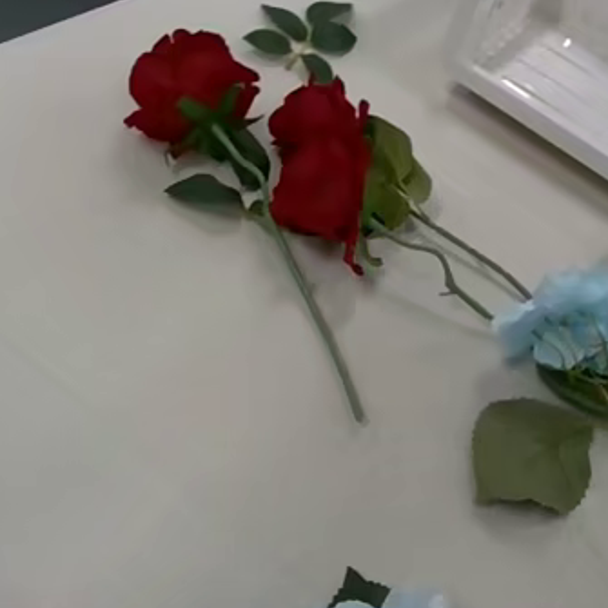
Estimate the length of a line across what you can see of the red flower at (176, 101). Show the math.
True size ~ 8.6 cm
Endpoints: (144, 132), (229, 51)
Size in the image = sqrt((229 - 144)**2 + (132 - 51)**2) = 117 px
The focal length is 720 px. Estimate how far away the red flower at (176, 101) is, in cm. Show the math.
Depth = focal length * true size / size in the image = 720 * 8.6 / 117 = 52.9 cm
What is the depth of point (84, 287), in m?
0.444
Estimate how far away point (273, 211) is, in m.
0.497
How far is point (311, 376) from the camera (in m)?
0.460
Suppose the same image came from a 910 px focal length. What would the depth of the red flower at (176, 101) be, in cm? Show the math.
Depth = focal length * true size / size in the image = 910 * 8.6 / 117 = 66.9 cm
